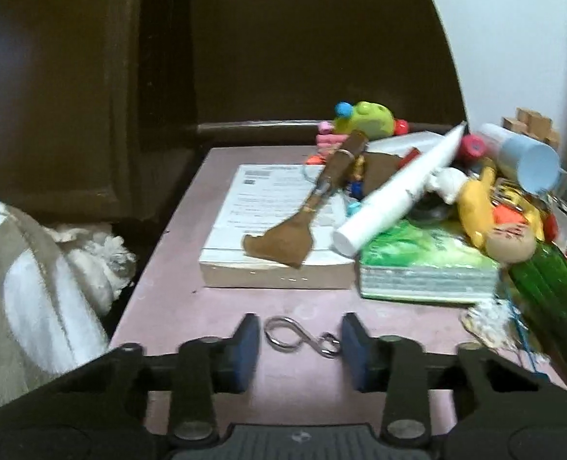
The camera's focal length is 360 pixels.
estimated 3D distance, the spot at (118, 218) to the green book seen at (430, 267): 205 mm.
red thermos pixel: Can't see any red thermos.
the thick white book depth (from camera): 233 mm.
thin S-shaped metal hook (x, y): (303, 338)
